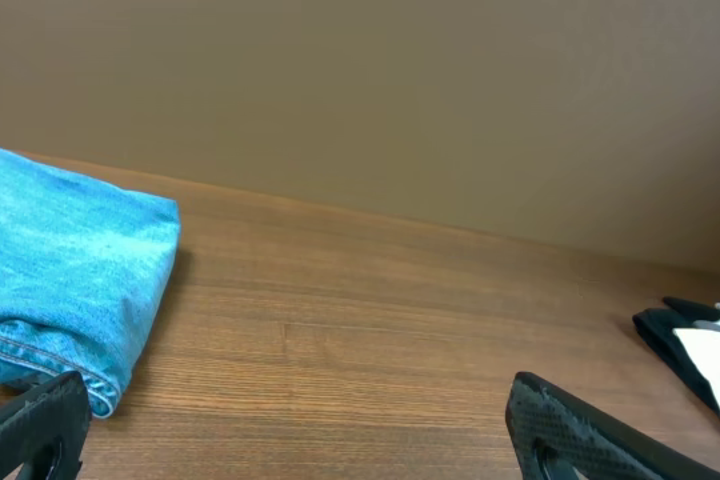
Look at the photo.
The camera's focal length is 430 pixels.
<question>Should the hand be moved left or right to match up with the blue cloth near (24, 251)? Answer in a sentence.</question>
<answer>Measured against the claw, the blue cloth lies left.</answer>
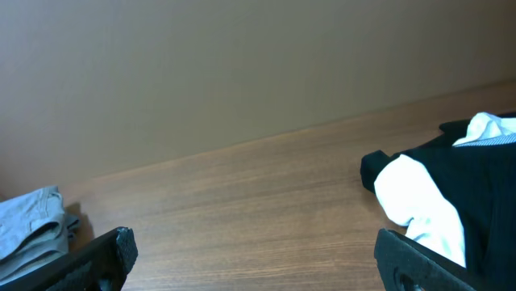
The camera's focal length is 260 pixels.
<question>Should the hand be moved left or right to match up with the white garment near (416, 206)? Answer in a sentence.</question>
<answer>Measured against the claw, the white garment near (416, 206) lies right.</answer>
